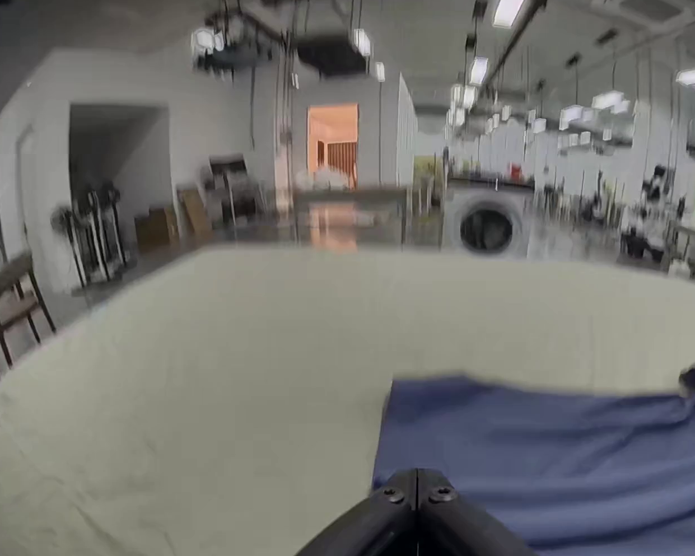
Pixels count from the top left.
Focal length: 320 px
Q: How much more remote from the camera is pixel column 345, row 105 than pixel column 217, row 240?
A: How much farther pixel column 345, row 105 is than pixel column 217, row 240 from the camera: 177.9 cm.
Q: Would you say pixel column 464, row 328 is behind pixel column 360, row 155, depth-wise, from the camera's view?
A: No
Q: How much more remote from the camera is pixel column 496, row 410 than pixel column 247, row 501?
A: With pixel column 247, row 501 set to zero depth, pixel column 496, row 410 sits at 6.6 cm.
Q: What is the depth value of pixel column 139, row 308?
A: From the look of it, pixel column 139, row 308 is 61.3 cm from the camera.
